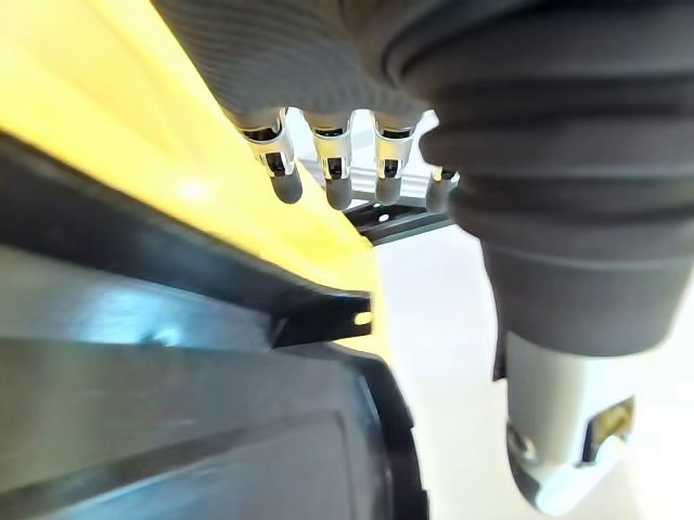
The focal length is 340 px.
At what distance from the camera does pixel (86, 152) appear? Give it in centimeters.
15.2
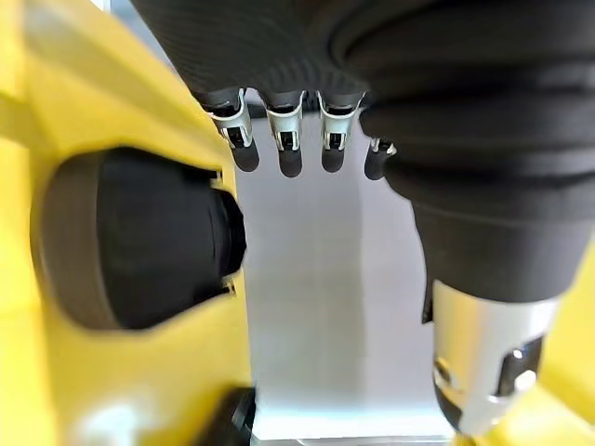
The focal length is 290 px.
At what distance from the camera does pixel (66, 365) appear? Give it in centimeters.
12.3
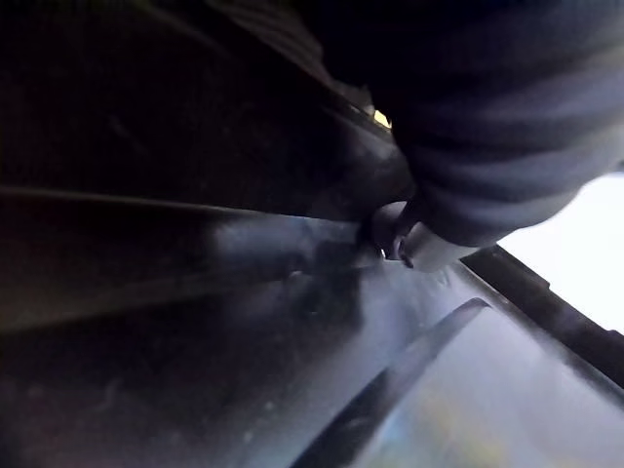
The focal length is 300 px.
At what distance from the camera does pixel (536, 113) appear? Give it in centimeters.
5.6
